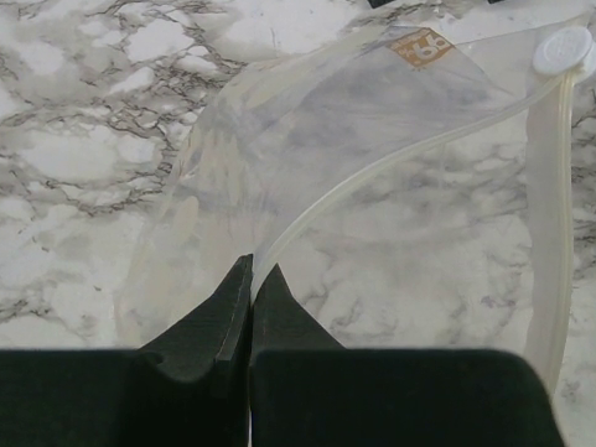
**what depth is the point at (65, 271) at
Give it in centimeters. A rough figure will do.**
Roughly 37 cm

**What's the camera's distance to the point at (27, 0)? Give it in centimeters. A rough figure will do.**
Roughly 43 cm

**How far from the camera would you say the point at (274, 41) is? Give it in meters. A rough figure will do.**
Roughly 0.42 m

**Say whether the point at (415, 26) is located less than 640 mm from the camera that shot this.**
Yes

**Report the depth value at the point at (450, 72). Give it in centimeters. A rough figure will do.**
Roughly 42 cm

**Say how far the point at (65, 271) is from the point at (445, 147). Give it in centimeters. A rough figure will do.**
Roughly 32 cm

